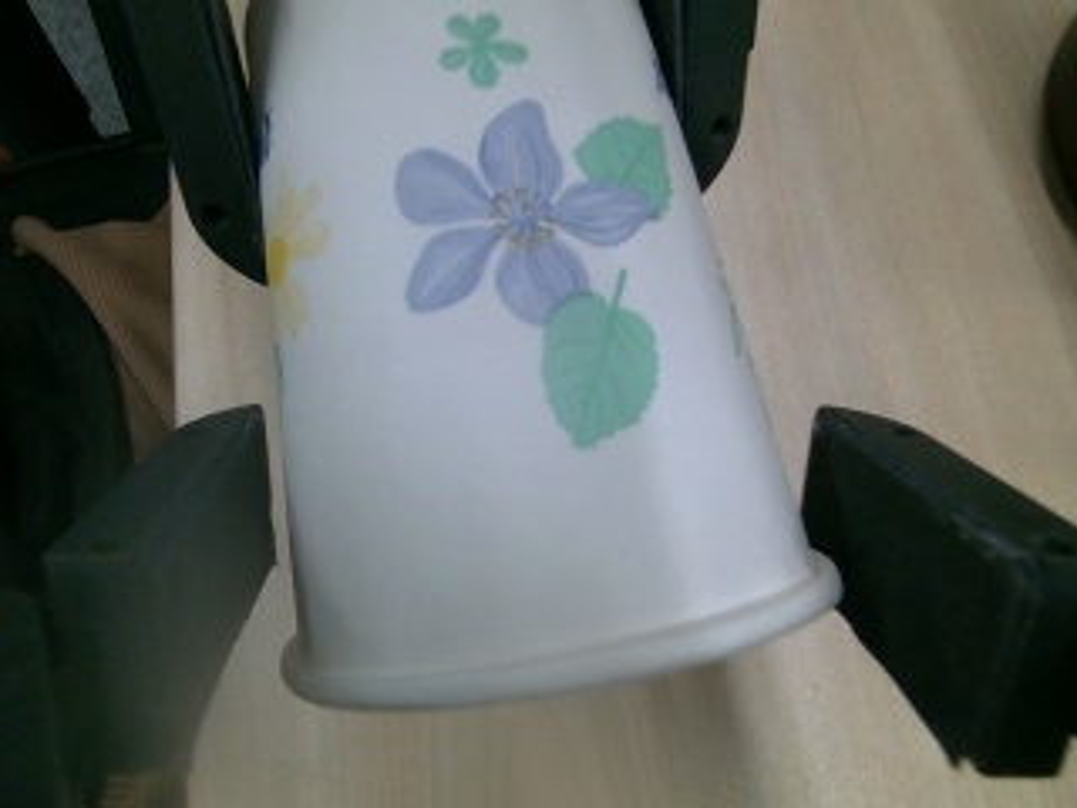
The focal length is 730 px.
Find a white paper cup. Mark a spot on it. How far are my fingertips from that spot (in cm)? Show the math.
Where the fingertips would meet: pixel (527, 445), depth ≈ 11.2 cm
White paper cup: pixel (546, 530), depth ≈ 6.3 cm
Forward = object depth − fingertip depth = 6.3 − 11.2 = -4.9 cm
Right of the fingertips ≈ -0.2 cm
Down from the fingertips ≈ 0.4 cm
Straight-line distance = √(forward² + right² + down²) = √((-4.9)² + (-0.2)² + 0.4²) = 4.9 cm
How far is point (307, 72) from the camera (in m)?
0.080
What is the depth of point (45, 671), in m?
0.055
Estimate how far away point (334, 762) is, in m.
0.143
